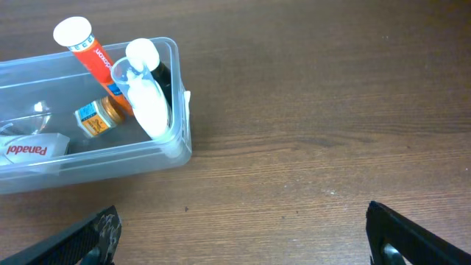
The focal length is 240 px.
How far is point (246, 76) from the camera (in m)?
0.36
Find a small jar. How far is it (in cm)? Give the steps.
Location: (100, 115)
Endpoints: (92, 102), (106, 131)
Apparent size = √((106 − 92)² + (131 − 102)²) = 32 px
Actual size ≈ 4.0 cm
Depth = focal length × actual size ÷ apparent size = 240 × 4.0 ÷ 32 = 30.0 cm
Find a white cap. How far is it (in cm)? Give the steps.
Location: (72, 30)
Endpoints: (56, 41), (88, 21)
Apparent size = √((88 − 56)² + (41 − 21)²) = 38 px
Actual size ≈ 3.5 cm
Depth = focal length × actual size ÷ apparent size = 240 × 3.5 ÷ 38 = 22.1 cm
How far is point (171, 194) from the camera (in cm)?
29.9
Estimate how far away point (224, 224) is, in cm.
28.0
